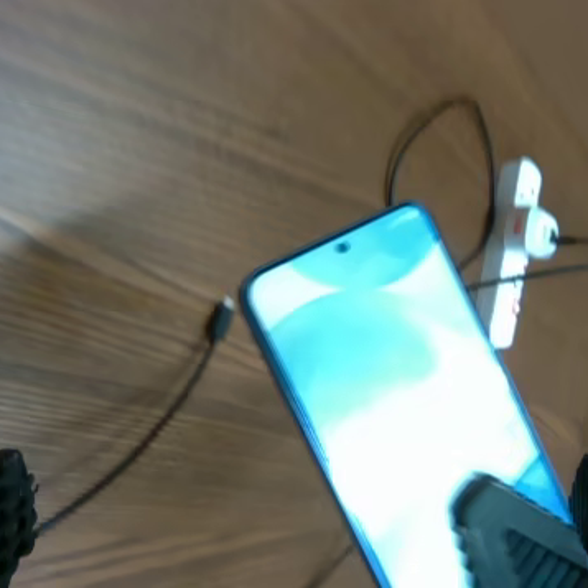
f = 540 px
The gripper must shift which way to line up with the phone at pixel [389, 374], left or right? right
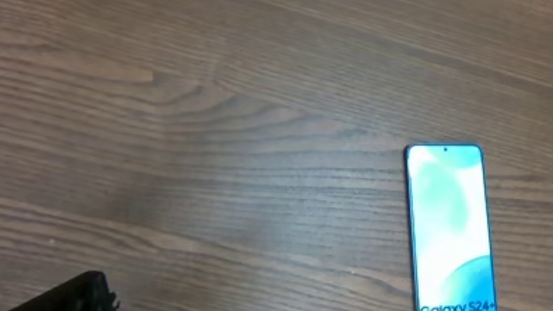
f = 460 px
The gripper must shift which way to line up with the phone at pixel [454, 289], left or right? right
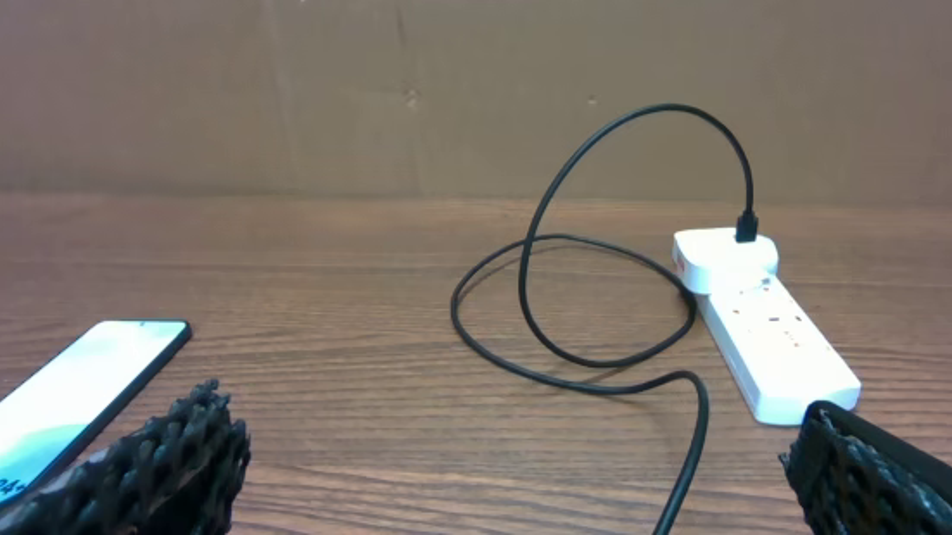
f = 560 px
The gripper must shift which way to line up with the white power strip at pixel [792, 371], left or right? right
